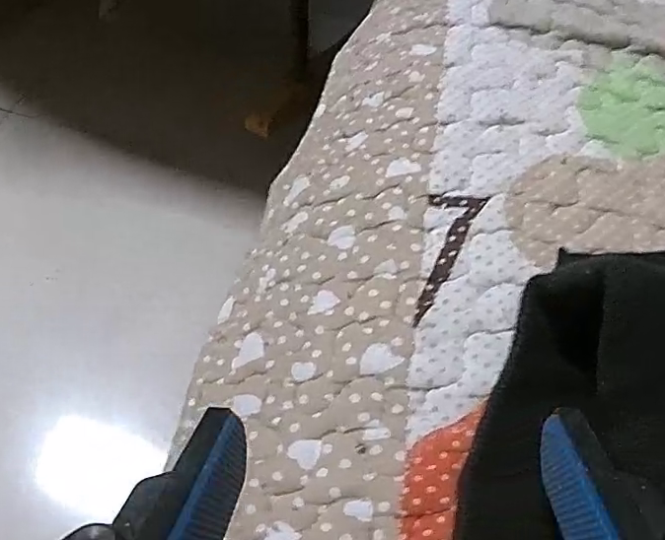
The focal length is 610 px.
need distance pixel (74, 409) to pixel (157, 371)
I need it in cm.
9.2 centimetres
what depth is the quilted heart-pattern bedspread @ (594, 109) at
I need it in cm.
27.2 centimetres
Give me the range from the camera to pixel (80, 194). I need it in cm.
67.6 centimetres
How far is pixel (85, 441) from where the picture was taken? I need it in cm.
52.2 centimetres
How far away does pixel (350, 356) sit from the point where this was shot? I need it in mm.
213 millimetres
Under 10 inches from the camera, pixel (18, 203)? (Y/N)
N
